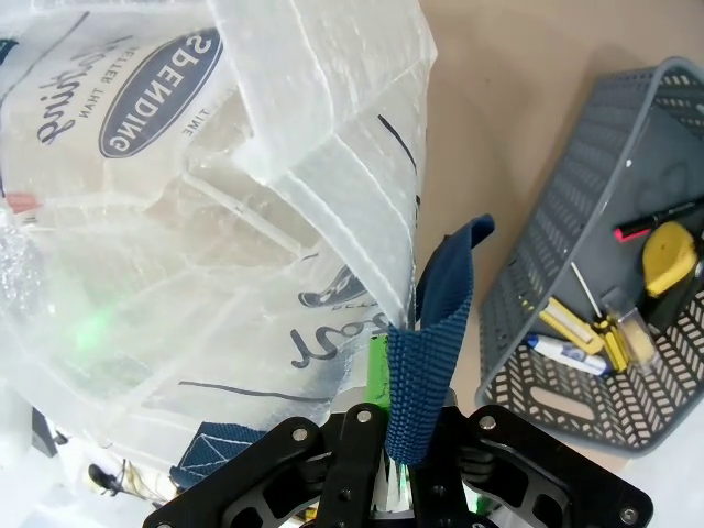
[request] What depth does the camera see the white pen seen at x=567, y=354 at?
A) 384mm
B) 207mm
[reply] A
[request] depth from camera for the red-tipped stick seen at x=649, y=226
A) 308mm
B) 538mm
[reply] A
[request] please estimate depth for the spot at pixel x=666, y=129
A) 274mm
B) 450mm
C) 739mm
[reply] A
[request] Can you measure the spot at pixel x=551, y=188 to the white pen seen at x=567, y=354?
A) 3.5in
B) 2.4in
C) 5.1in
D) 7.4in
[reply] D
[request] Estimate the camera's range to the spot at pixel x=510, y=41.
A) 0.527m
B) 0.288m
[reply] B
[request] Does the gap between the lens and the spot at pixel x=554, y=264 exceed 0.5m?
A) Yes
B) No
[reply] B
